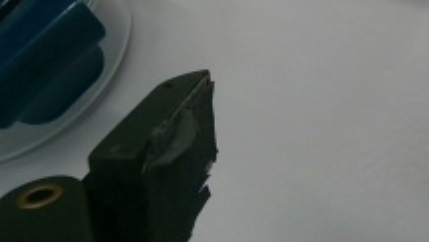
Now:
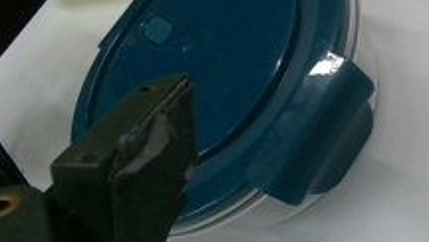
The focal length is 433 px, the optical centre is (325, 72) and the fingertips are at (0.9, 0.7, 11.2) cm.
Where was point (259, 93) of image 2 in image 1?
out of view
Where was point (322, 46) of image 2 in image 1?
out of view
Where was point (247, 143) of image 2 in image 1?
out of view
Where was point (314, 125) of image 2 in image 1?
[32, 54]
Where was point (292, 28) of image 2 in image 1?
out of view
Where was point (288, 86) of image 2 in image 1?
[15, 18]
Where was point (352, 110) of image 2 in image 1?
[80, 49]
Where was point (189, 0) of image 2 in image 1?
out of view
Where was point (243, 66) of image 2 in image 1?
out of view
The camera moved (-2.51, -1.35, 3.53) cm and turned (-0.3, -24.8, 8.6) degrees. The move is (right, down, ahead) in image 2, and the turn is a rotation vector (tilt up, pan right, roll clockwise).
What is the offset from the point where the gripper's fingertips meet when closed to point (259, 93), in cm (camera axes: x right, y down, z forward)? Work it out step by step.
Same point in image 1: out of view, so can't triangulate
Estimated depth: about 14.8 cm
Right of the camera = (x - centre x) * depth / focal length = (259 - 325) * 14.8 / 433 = -2.3 cm
Down from the camera = (y - centre y) * depth / focal length = (93 - 72) * 14.8 / 433 = 0.7 cm
Offset = (right, down, depth) - fingertips = (-2.3, 0.7, 14.8) - (0.9, 0.7, 11.2) = (-3.2, 0.0, 3.6) cm
Would closing now pinch that exact spot? no
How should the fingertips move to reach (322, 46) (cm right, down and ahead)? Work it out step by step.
Same point in image 1: out of view, so can't triangulate
Estimated depth: about 14.5 cm
Right of the camera = (x - centre x) * depth / focal length = (322 - 325) * 14.5 / 433 = -0.1 cm
Down from the camera = (y - centre y) * depth / focal length = (46 - 72) * 14.5 / 433 = -0.9 cm
Offset = (right, down, depth) - fingertips = (-0.1, -0.9, 14.5) - (0.9, 0.7, 11.2) = (-1.0, -1.6, 3.3) cm
Would closing now pinch that exact spot? no
